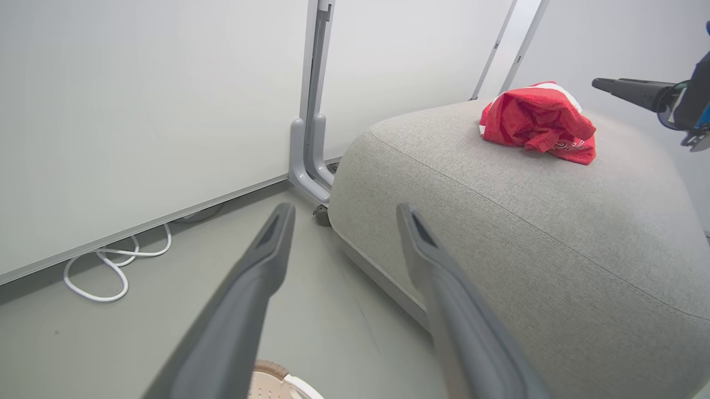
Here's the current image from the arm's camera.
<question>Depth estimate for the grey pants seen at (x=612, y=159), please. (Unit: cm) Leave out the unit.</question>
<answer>not in the image</answer>
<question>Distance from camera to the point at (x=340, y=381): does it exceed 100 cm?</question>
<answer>no</answer>
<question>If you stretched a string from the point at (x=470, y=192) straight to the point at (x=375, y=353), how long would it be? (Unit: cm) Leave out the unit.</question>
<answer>34.9</answer>
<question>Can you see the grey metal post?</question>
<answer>yes</answer>
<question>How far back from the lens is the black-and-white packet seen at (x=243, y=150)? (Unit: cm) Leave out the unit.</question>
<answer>not in frame</answer>
